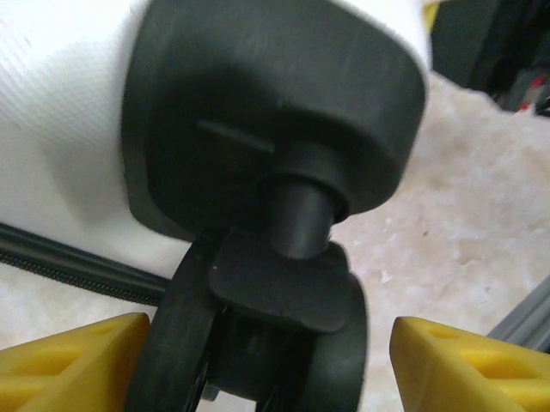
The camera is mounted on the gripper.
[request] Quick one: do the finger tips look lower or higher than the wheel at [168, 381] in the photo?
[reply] higher
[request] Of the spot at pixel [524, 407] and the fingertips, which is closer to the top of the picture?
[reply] the fingertips
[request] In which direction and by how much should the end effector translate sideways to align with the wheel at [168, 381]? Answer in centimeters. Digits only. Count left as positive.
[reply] 2.0
